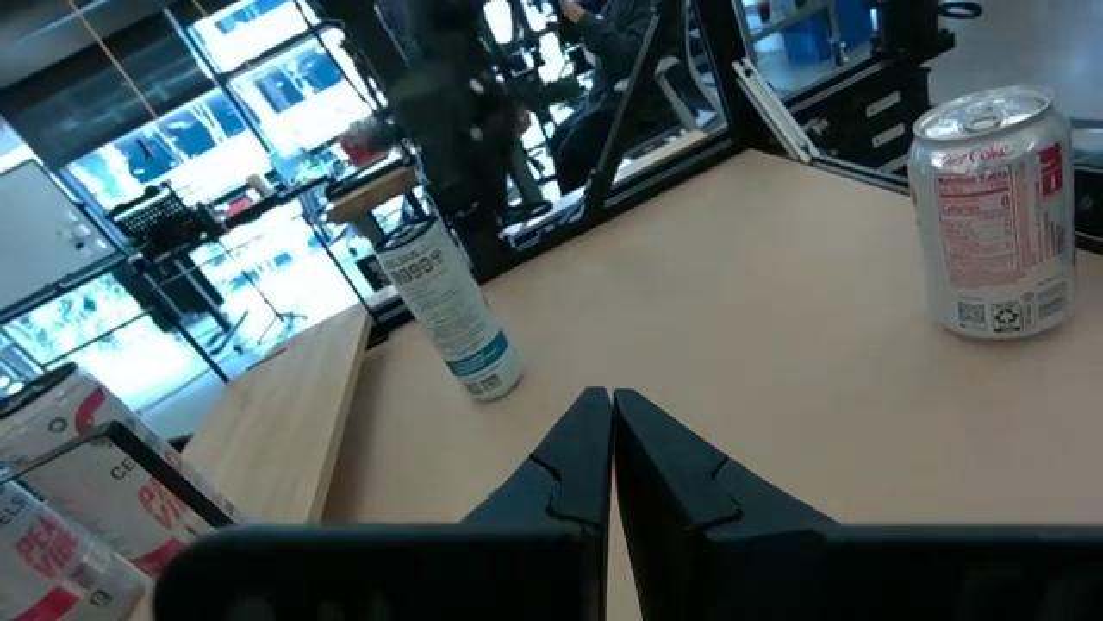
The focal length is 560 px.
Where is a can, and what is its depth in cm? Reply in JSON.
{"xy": [990, 161], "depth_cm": 26.2}
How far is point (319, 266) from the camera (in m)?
3.38
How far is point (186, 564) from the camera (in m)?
0.04
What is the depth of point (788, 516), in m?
0.06
